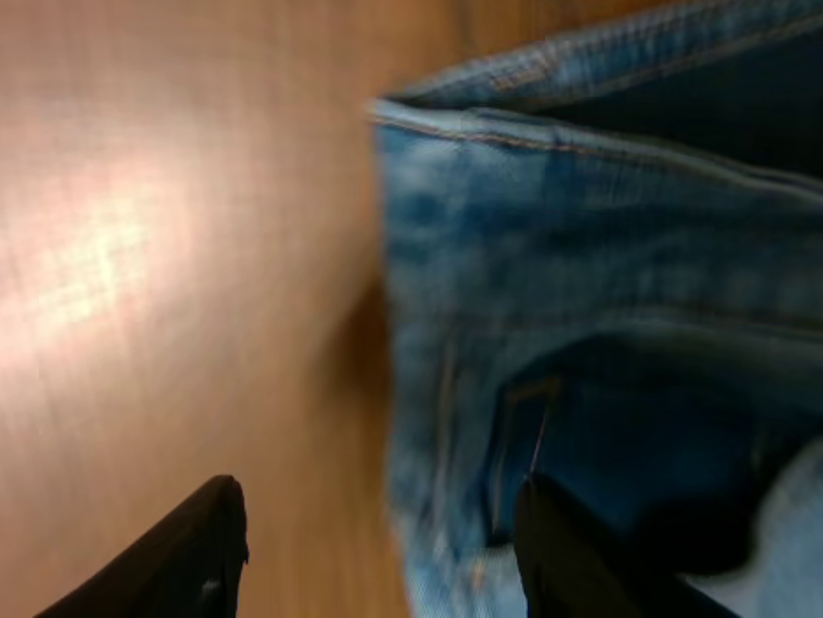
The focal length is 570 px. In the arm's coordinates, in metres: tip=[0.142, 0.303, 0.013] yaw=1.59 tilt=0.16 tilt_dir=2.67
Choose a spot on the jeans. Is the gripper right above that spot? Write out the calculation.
Jeans: pixel (663, 175)
Going straight down, the gripper lands at: (367, 423)
Error right in the image ≈ 0.048 m
Error up in the image ≈ 0.053 m
Image right, in the arm's axes = (cos(yaw), sin(yaw)) = (cos(1.59), sin(1.59)) = (-0.019, 1.000)
Image up, in the arm's axes = (-sin(yaw), cos(yaw)) = (-1.000, -0.019)
Move = error right × image right + error up × image up = 0.048 × (-0.019, 1.000) + 0.053 × (-1.000, -0.019) = (-0.054, 0.047) m
Target = tip + move = (0.142, 0.303) + (-0.054, 0.047) = (0.088, 0.350) m
Length of the move = √((-0.054)² + 0.047²) = 0.072 m
Lined up (within 0.02 m)? 0.072 ≥ 0.02, so no
